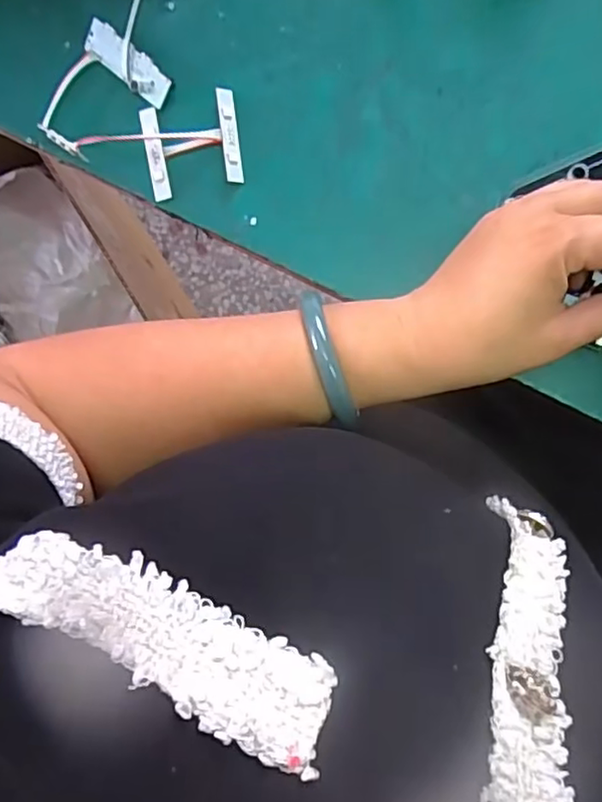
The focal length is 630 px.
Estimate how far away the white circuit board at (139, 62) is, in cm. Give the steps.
Endpoints: (89, 30), (167, 96)
Physical size ~ 6.0 cm
Size in pixels = sqrt((167 - 89)**2 + (96 - 30)**2) = 102 px
Depth = focal length * physical size / size in pixels = 630 * 6.0 / 102 = 37.1 cm
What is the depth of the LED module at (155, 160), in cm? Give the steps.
Endpoints: (146, 108), (164, 202)
Physical size ~ 5.6 cm
Size in pixels = sqrt((164 - 146)**2 + (202 - 108)**2) = 96 px
Depth = focal length * physical size / size in pixels = 630 * 5.6 / 96 = 36.8 cm
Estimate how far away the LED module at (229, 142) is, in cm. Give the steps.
Endpoints: (224, 88), (236, 184)
Physical size ~ 5.6 cm
Size in pixels = sqrt((236 - 224)**2 + (184 - 88)**2) = 97 px
Depth = focal length * physical size / size in pixels = 630 * 5.6 / 97 = 36.4 cm
